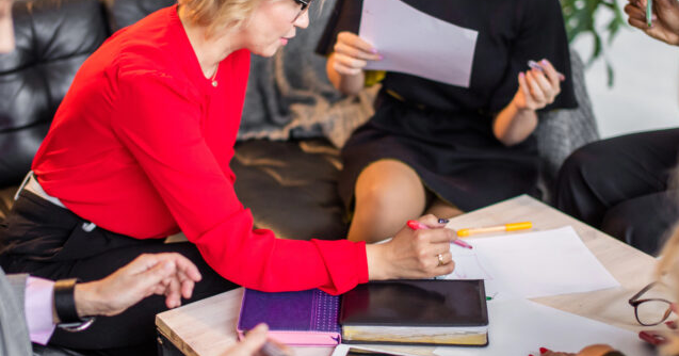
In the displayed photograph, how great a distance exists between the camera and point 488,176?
1.95 m

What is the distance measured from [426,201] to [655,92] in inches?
98.0

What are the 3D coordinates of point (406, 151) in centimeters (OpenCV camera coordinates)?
(18, -7, 194)

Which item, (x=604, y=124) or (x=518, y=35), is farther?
(x=604, y=124)

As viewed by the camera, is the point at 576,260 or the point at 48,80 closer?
the point at 576,260

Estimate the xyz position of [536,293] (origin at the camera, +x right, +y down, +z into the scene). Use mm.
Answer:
(340, 199, 1244)

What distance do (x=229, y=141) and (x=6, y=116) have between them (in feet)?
3.17

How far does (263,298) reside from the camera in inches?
46.8

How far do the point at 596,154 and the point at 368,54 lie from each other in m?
0.70

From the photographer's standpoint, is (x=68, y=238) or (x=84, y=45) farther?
(x=84, y=45)

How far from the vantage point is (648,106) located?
12.4 ft

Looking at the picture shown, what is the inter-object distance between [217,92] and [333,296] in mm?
488

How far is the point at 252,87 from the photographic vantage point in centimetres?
254

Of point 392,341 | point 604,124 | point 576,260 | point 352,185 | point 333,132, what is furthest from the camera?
point 604,124

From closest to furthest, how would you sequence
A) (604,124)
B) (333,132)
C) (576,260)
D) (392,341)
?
1. (392,341)
2. (576,260)
3. (333,132)
4. (604,124)

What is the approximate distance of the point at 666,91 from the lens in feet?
12.7

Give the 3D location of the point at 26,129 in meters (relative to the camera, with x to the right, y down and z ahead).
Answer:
(-0.96, -0.15, 2.17)

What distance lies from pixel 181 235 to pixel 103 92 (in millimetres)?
490

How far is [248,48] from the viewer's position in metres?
1.40

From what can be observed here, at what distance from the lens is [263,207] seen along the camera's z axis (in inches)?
82.3

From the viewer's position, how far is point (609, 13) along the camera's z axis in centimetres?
440

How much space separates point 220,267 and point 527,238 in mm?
607

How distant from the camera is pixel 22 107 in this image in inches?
84.0
